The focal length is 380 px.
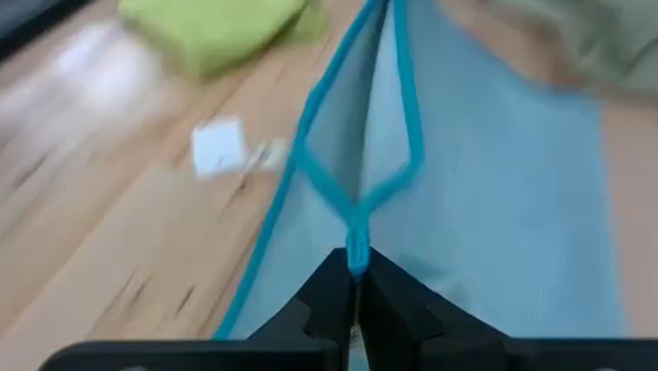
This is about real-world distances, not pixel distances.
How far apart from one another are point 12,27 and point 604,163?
1.677ft

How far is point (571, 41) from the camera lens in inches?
11.78

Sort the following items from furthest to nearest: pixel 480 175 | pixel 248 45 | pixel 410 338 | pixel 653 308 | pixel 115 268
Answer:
pixel 248 45
pixel 480 175
pixel 115 268
pixel 653 308
pixel 410 338

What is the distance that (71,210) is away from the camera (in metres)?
0.235

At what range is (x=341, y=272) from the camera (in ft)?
0.281

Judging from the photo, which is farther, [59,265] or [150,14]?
[150,14]

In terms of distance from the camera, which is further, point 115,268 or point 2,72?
point 2,72

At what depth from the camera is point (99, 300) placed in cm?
19.5

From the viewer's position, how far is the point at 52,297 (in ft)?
0.648

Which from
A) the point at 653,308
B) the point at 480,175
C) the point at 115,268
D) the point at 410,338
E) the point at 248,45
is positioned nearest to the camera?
the point at 410,338

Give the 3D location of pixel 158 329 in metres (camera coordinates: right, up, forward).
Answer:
(-0.084, -0.071, 0.184)

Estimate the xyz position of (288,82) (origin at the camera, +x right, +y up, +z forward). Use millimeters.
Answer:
(-32, 82, 307)

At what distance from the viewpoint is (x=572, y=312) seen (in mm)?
179

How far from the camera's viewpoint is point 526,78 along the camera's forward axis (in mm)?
290

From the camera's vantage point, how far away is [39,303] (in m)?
0.196

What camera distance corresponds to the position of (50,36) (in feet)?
1.268

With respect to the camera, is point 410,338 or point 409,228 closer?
point 410,338

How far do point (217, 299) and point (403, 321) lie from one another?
15.0 centimetres

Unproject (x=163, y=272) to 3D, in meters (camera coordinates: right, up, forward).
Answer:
(-0.091, -0.048, 0.204)

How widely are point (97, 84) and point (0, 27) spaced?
0.140m

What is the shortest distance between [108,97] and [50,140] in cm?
5.6

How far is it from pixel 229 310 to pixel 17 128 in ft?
0.815

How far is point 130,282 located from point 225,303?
56 mm
